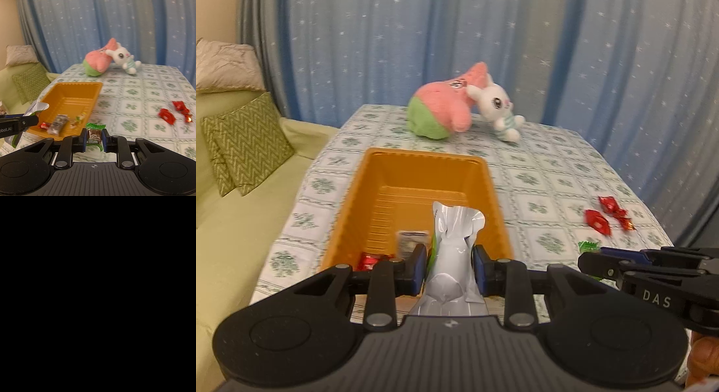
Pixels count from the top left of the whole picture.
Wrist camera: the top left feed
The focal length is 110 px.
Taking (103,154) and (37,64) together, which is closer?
(103,154)

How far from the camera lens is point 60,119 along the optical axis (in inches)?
14.05

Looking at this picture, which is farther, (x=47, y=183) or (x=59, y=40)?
(x=59, y=40)

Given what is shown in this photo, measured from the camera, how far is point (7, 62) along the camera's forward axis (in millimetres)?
955

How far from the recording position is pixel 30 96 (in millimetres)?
1099

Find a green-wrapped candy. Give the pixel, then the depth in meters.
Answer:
[95,133], 0.130 meters

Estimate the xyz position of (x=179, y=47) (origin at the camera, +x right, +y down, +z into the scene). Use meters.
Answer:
(0.576, -0.362, 0.578)

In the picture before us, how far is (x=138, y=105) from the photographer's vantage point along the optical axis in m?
0.393

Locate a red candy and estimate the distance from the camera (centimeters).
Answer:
(44,125), 34.7 centimeters

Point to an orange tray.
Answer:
(94, 96)

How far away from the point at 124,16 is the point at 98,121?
2.520 ft

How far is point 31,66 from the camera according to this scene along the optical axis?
1184 mm

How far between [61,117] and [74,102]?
0.107m

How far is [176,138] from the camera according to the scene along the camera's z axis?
25.7cm

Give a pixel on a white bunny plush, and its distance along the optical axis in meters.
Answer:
[125, 58], 0.553 meters

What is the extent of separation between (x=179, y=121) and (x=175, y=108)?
6.3 cm

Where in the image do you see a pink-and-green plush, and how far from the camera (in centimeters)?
[99,62], 53.7 centimeters

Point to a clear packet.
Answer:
(58, 124)

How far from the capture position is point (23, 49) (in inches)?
44.70

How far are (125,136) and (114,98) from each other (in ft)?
0.590

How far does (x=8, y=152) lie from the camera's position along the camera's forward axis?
10.71 inches

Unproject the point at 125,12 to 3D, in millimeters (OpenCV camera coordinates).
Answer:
(208, -628, 635)
